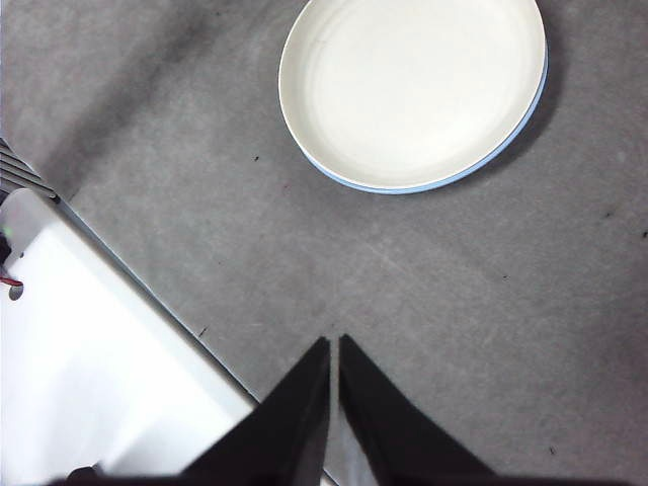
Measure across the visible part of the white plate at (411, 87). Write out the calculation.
Actual size: about 20.3 cm
Edges: (279, 97), (540, 97)
Size in pixels = 540 - 279 = 261 px
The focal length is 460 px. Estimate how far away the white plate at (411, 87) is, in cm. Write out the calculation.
Distance = focal length * actual size / size in pixels = 460 * 20.3 / 261 = 35.8 cm
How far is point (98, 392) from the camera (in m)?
0.39
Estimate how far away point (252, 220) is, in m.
0.39
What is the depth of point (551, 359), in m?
0.29
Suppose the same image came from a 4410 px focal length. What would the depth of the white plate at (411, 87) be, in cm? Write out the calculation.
Distance = focal length * actual size / size in pixels = 4410 * 20.3 / 261 = 343.0 cm
